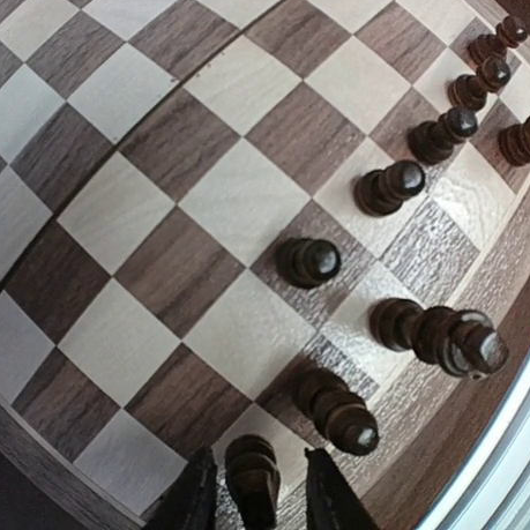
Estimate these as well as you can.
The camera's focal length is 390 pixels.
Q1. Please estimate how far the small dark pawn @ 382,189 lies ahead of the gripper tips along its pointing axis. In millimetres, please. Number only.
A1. 43

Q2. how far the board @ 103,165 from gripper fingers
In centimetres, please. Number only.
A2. 10.3

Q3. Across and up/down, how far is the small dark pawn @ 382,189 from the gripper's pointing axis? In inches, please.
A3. right 1.3, up 2.5

